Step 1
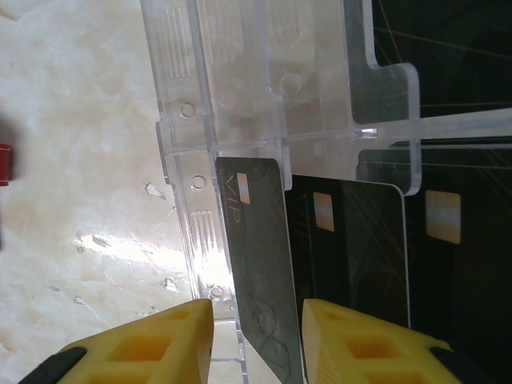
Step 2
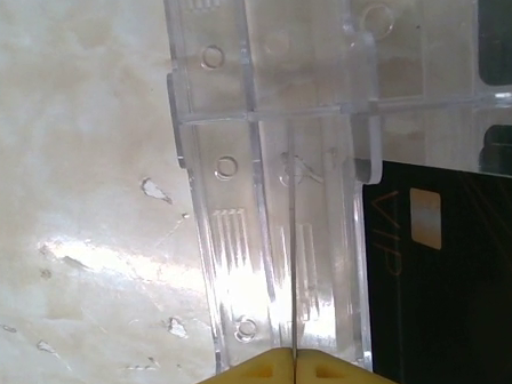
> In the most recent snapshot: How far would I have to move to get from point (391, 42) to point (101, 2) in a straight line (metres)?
0.096 m
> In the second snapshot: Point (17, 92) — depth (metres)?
0.164 m
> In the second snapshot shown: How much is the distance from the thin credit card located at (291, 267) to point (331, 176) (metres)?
0.036 m
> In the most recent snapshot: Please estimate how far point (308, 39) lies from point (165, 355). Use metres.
0.129 m
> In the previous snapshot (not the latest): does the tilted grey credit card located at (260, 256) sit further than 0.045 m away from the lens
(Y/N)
Y
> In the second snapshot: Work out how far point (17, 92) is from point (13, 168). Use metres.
0.028 m
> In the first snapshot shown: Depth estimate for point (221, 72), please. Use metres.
0.151 m
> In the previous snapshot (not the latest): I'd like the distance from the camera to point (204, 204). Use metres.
0.165 m
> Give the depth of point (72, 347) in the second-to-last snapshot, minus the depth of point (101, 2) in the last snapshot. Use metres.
-0.089 m
